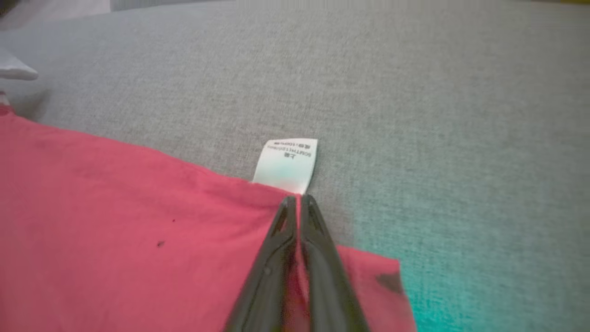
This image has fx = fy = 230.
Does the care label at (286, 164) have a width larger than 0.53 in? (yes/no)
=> Yes.
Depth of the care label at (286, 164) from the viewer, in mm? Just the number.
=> 111
